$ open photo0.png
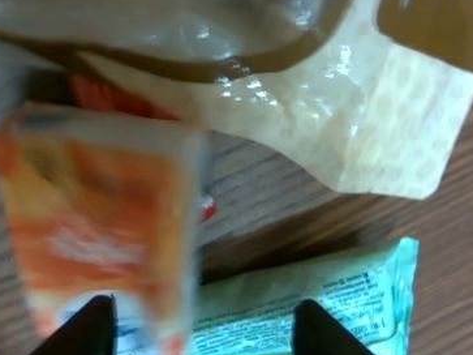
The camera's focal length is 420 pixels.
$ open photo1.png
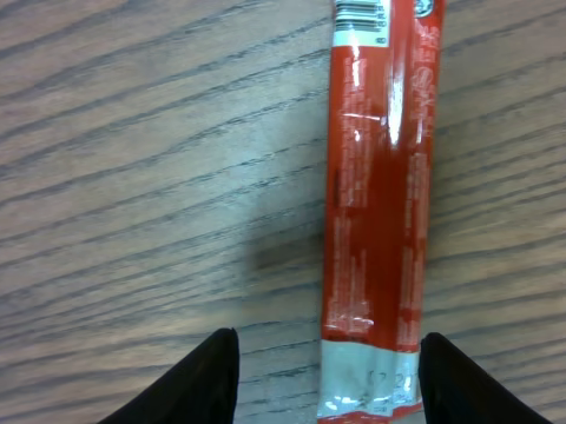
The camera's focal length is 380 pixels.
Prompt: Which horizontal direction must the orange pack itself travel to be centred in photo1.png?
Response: Left.

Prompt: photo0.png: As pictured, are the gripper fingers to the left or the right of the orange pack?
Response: Right.

